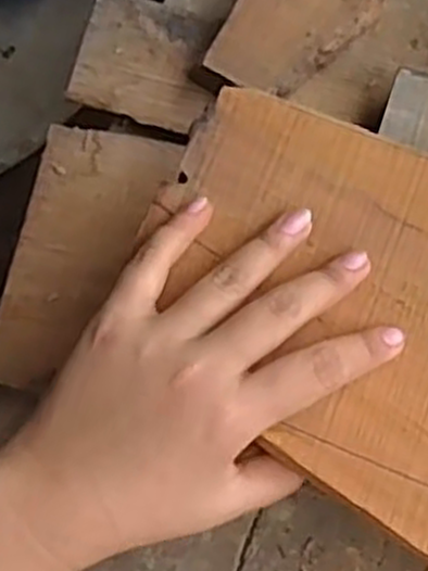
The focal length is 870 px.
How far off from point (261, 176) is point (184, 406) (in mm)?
114

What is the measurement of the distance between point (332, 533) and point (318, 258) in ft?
0.49

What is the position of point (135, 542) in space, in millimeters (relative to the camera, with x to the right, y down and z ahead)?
(-30, 98, 334)

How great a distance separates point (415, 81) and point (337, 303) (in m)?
0.16

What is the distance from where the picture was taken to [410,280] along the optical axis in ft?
1.19

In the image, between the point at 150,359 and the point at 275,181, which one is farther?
the point at 275,181

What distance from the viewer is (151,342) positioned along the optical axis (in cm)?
32.9

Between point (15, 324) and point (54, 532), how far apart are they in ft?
0.51

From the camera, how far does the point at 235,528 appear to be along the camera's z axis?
433mm

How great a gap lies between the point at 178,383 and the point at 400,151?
0.15 meters

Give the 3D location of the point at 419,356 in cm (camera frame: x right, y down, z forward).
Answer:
(8.5, 2.9, 35.5)

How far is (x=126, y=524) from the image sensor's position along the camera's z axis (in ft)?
1.08

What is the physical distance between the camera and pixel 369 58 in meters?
0.50

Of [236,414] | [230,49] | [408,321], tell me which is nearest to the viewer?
[236,414]

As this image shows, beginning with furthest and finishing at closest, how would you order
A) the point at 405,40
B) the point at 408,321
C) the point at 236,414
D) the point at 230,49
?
the point at 405,40 > the point at 230,49 > the point at 408,321 > the point at 236,414

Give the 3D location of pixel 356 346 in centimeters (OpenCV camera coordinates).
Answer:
(5.6, 2.4, 33.5)

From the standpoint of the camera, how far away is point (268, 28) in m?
0.47

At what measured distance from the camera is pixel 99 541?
0.33 meters

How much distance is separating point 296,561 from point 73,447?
156 millimetres

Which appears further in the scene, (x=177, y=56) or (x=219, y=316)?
(x=177, y=56)

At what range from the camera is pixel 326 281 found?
347 mm

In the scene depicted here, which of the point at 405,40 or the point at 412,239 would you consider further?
the point at 405,40

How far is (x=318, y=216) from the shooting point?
0.37 meters
